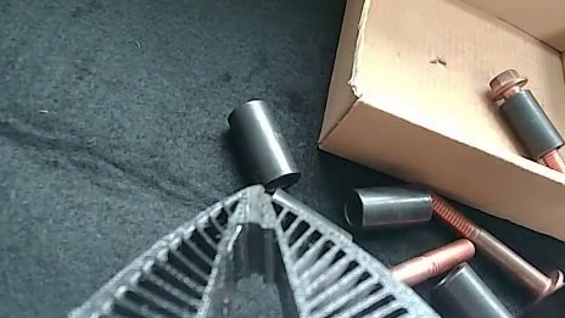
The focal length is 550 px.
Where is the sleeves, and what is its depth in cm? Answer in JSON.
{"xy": [263, 144], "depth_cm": 19.8}
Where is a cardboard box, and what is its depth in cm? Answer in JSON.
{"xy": [454, 65], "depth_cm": 29.4}
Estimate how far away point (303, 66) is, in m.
0.247
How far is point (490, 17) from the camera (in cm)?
33.3
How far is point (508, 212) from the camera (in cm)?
24.1
